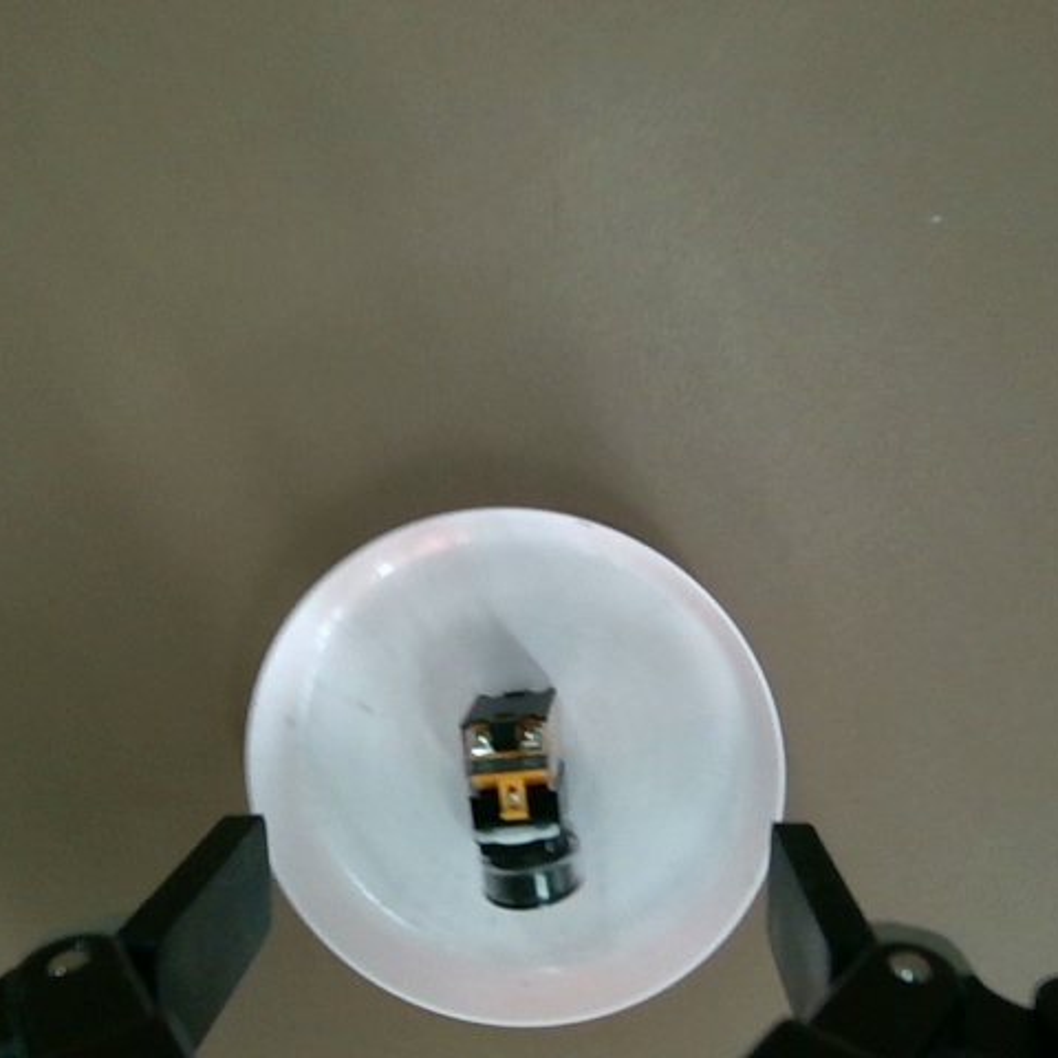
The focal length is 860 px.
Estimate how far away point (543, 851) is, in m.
0.274
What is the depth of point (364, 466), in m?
0.299
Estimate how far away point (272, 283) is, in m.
0.294
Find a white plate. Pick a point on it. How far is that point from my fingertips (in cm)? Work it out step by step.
Where the fingertips would meet: pixel (526, 843), depth: about 16.4 cm
White plate: pixel (492, 600), depth: about 29.5 cm
Ahead = object depth - fingertip depth = 29.5 - 16.4 = 13.1 cm
Right of the fingertips: about -2.0 cm
Down from the fingertips: about -3.6 cm
Distance = sqrt(ahead^2 + right^2 + down^2) = sqrt(13.1^2 + (-2.0)^2 + (-3.6)^2) = 13.7 cm
